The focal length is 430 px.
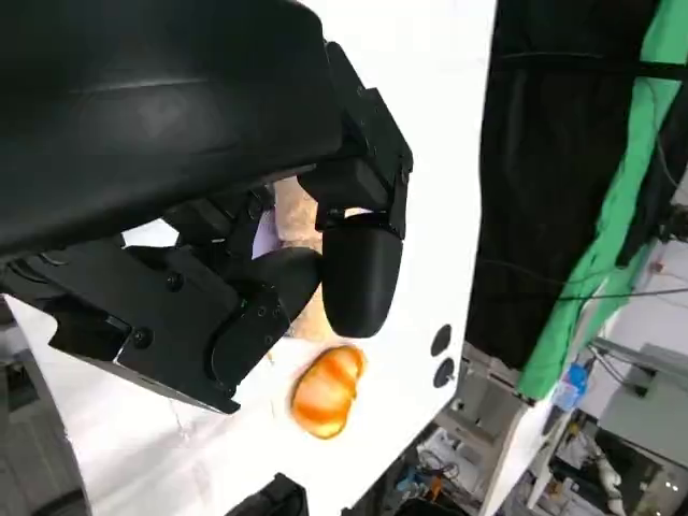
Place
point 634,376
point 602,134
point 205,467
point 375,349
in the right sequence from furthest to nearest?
point 634,376 > point 602,134 > point 375,349 > point 205,467

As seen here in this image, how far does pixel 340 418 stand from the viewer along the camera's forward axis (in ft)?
1.434

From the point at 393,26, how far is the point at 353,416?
43.9 cm

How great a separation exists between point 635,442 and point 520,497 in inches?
67.51

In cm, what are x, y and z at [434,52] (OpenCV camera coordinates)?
(8.5, -20.8, 42.1)

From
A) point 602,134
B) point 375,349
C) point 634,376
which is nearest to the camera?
point 375,349

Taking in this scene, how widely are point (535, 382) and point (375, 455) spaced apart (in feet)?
1.679

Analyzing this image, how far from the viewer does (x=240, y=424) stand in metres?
0.388

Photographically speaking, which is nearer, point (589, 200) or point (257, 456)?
point (257, 456)

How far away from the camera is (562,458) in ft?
7.832

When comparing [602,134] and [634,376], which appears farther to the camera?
[634,376]

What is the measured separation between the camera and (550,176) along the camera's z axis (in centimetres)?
81.8

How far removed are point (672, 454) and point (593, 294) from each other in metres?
0.592

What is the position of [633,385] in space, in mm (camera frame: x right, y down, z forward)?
(869, 387, 1281)

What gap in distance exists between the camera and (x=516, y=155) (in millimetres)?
842

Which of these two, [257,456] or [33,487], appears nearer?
[257,456]

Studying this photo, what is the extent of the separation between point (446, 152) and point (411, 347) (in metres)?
0.269

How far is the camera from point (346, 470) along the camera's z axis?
0.570 metres

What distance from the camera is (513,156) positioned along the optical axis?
2.769 feet

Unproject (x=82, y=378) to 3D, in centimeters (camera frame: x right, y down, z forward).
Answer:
(-16.9, 7.6, 26.5)

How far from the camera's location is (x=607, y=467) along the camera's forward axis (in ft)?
6.522

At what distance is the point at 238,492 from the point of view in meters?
0.416

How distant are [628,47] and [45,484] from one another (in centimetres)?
139.7
